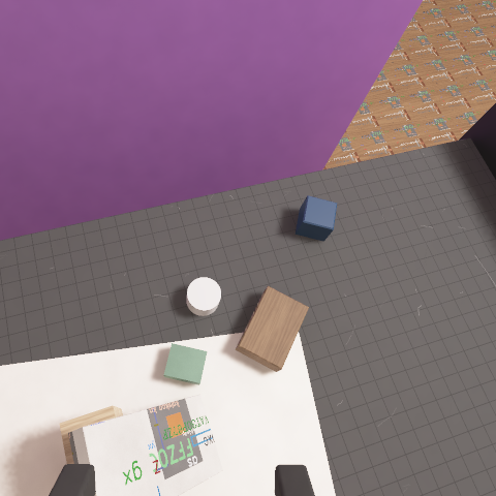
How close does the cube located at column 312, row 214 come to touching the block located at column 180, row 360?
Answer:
about 18.8 cm
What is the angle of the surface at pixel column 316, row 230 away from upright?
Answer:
about 1°
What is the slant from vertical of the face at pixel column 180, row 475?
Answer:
about 42°
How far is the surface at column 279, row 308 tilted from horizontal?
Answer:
about 0°
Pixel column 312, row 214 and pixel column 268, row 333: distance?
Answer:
about 15.4 cm
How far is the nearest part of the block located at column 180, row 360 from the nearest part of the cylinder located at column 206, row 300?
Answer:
about 4.1 cm
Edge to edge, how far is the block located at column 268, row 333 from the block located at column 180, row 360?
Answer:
about 3.3 cm
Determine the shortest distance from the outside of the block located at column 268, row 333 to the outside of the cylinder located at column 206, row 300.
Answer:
about 4.0 cm
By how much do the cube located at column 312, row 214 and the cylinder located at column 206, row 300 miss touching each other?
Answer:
about 12.7 cm
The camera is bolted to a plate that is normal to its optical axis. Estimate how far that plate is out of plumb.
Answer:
about 66°
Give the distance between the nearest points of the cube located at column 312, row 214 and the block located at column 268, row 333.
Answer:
about 8.9 cm
